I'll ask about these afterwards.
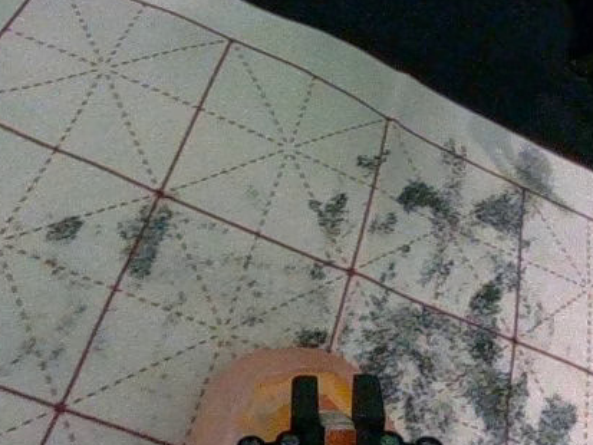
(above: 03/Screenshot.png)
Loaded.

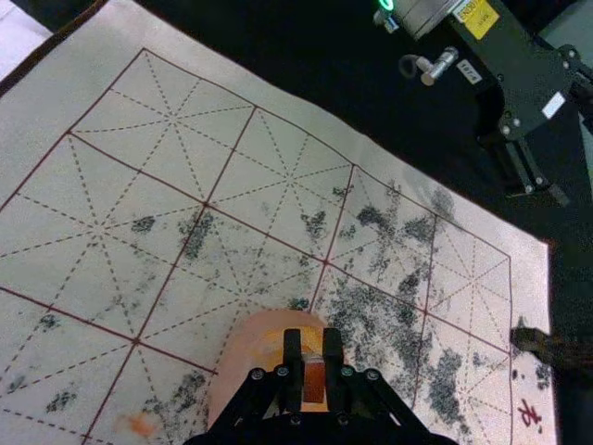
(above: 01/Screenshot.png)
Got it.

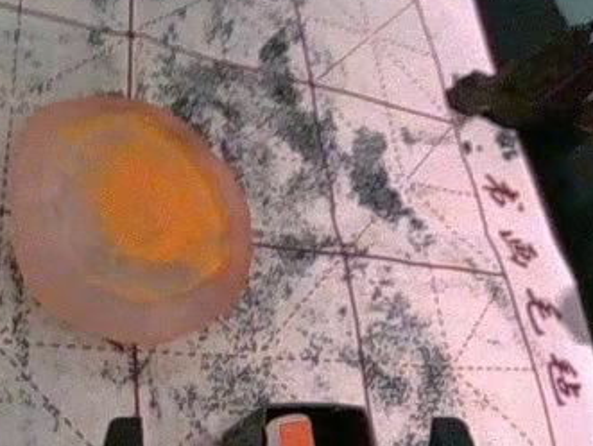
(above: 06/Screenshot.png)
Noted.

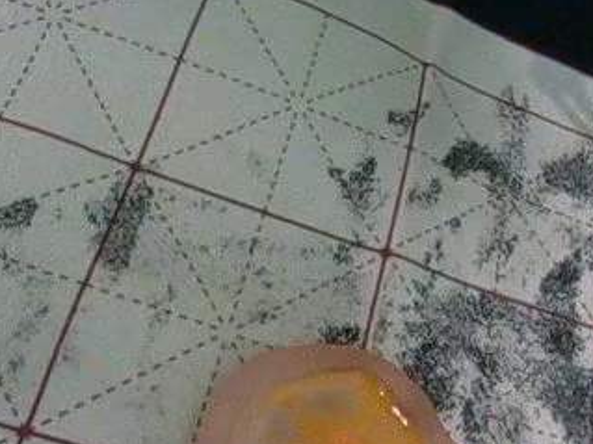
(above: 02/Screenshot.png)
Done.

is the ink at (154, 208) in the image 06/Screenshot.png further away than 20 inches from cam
no
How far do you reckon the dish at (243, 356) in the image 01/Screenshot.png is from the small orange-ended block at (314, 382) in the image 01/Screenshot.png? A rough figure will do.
approximately 3 inches
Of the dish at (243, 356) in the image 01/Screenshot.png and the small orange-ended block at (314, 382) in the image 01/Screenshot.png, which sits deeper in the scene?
the dish
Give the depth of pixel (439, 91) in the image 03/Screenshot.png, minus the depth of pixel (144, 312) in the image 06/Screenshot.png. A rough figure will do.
4 inches
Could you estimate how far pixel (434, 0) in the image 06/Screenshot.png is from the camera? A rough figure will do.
approximately 19 inches
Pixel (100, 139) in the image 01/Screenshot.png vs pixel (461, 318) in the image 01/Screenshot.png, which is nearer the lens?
pixel (100, 139) in the image 01/Screenshot.png
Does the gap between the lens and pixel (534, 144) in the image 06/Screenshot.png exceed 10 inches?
yes
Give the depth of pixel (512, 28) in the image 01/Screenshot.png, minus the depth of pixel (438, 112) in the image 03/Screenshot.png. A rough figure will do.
-4 inches
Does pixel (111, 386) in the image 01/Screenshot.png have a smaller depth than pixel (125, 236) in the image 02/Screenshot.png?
yes
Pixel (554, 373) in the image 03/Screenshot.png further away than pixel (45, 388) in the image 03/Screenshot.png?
yes
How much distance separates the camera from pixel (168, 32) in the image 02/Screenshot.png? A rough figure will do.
approximately 12 inches
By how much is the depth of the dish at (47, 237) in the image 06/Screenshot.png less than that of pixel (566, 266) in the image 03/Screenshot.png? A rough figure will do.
4 inches
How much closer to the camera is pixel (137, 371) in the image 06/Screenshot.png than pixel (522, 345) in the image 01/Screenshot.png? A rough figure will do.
3 inches
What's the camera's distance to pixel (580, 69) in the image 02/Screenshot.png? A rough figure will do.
approximately 14 inches
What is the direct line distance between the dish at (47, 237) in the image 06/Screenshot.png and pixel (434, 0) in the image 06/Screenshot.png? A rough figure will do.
approximately 13 inches
